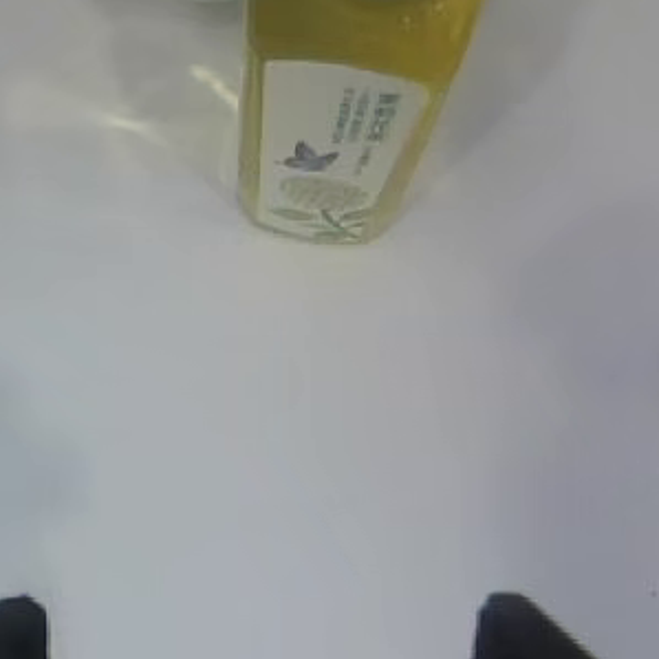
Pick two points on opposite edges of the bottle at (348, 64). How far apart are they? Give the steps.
Physical size: about 5.4 cm
Edges: (247, 59), (454, 70)
Apparent size = sqrt((454 - 247)^2 + (70 - 59)^2) = 207 px
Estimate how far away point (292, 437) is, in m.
0.383
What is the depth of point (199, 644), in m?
0.367
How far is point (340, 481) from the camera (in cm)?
38.0
